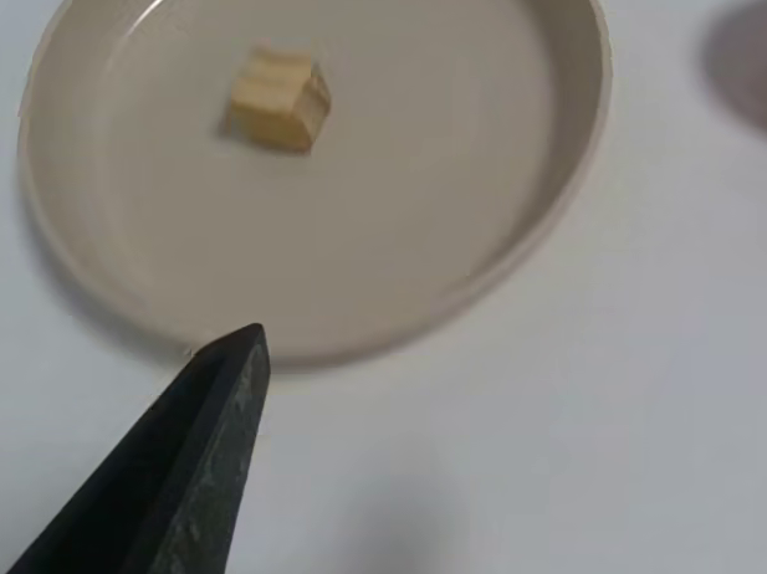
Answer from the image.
[request] Let's figure out how wide the cube is. Report lengths in m.
[reply] 0.039
[request] Where along the depth axis is the plate, counting from the camera (m)?
[reply] 0.305
